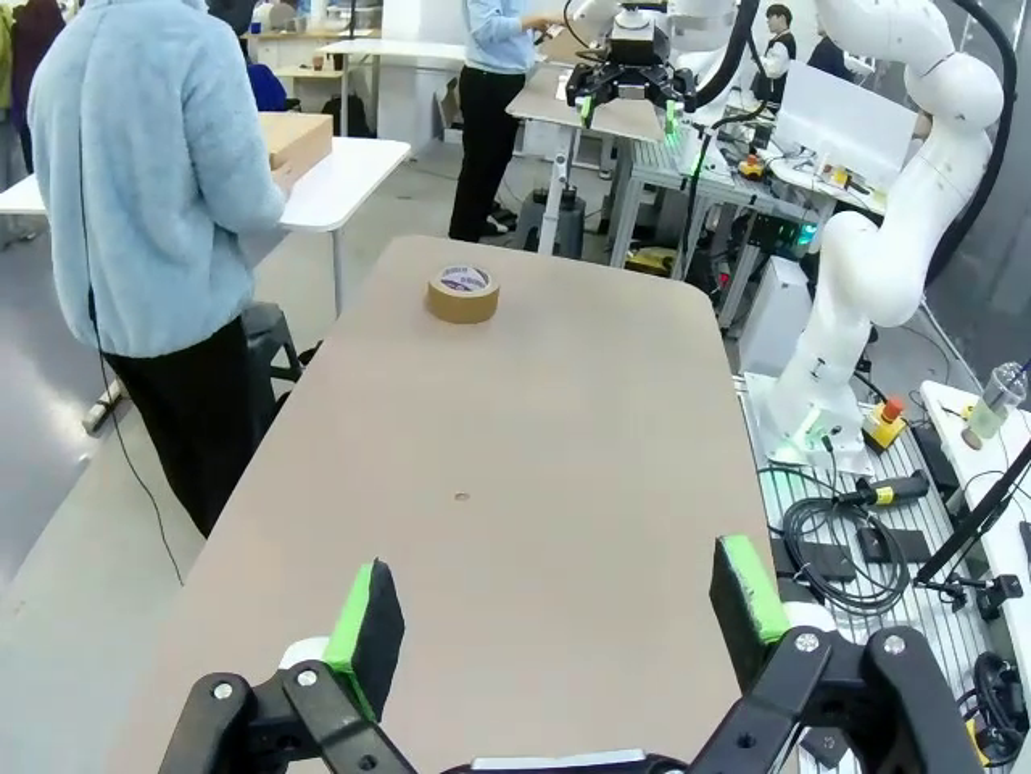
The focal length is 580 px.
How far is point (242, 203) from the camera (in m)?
0.744
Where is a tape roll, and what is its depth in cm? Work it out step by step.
Position in the image: (461, 294)
Edges: (426, 293), (498, 293)
Size in pixels = 498 - 426 = 72 px
Actual size: about 10.8 cm
Distance from the camera = focal length * actual size / size in pixels = 580 * 10.8 / 72 = 87.0 cm
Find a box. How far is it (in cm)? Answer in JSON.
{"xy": [297, 139], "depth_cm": 120.1}
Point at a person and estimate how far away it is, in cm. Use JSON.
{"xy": [152, 176], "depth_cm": 63.6}
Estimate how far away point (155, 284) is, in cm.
73.1
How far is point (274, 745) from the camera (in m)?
0.091
